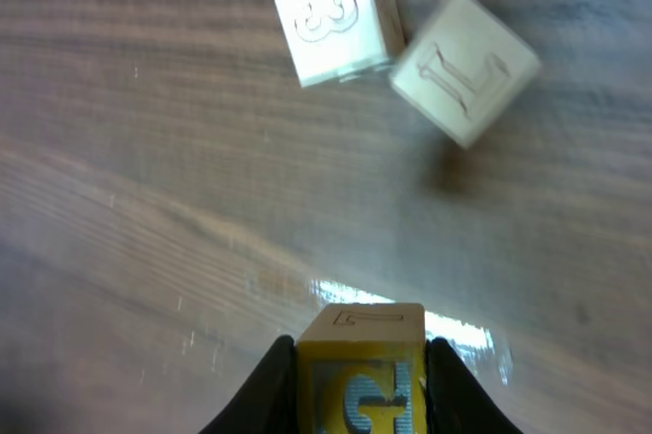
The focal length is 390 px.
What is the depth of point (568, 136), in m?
0.133
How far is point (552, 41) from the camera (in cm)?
12.4
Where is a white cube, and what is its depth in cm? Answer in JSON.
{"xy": [469, 65], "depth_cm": 11.0}
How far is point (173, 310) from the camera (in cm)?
21.8
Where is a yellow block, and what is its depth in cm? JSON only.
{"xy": [361, 342], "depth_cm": 7.9}
